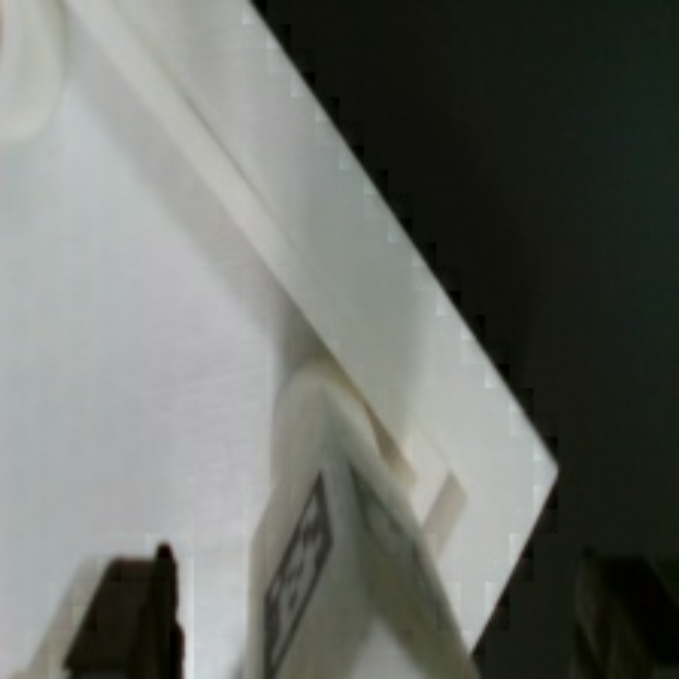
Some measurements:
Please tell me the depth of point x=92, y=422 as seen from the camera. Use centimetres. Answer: Somewhere near 15.5 centimetres.
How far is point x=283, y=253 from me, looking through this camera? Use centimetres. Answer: Estimated at 12.8 centimetres.
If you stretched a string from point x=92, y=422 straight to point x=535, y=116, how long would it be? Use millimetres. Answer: Around 155 millimetres, point to point.
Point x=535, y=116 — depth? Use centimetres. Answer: Point x=535, y=116 sits about 16.0 centimetres away.
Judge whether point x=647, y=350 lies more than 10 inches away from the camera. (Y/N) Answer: N
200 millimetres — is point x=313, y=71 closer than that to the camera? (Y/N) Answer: Y
